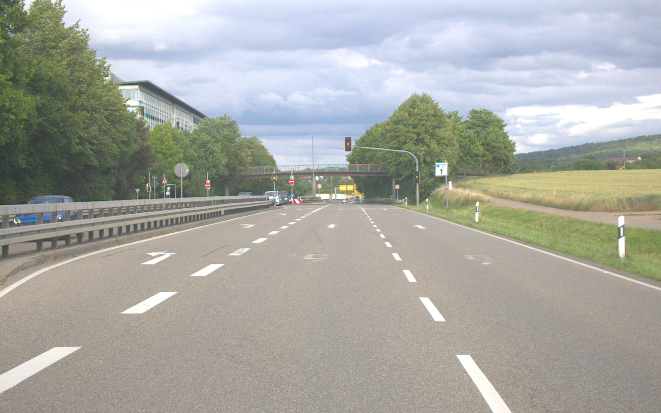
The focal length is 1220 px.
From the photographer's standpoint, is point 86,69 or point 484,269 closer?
point 484,269

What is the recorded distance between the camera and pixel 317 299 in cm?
1664

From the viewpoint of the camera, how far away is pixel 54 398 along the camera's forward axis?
8749 millimetres

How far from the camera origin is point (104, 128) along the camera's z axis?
7610 cm

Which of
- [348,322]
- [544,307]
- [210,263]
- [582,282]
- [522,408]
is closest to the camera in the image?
[522,408]

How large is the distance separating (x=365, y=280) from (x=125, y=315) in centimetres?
620

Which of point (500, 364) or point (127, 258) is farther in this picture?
point (127, 258)

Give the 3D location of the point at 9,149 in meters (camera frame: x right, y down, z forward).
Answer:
(-16.08, -2.85, 60.89)

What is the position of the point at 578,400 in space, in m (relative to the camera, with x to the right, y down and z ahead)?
(1.82, 1.41, 8.93)

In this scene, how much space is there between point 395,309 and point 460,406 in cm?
669

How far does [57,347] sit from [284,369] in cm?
264

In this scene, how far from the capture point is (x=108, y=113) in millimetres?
76608

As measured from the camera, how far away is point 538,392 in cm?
911

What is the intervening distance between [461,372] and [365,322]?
12.2 feet

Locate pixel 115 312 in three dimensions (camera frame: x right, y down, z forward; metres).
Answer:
(-2.62, 1.29, 14.87)

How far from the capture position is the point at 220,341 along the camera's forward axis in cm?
1195

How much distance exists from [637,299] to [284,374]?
816 centimetres

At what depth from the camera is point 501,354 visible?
11193mm

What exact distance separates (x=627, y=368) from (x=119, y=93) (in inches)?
2826

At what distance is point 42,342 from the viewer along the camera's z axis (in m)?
12.0

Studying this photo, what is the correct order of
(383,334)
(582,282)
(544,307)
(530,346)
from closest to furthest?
(530,346)
(383,334)
(544,307)
(582,282)

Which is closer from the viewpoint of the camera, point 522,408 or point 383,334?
point 522,408

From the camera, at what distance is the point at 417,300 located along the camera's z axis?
54.7ft
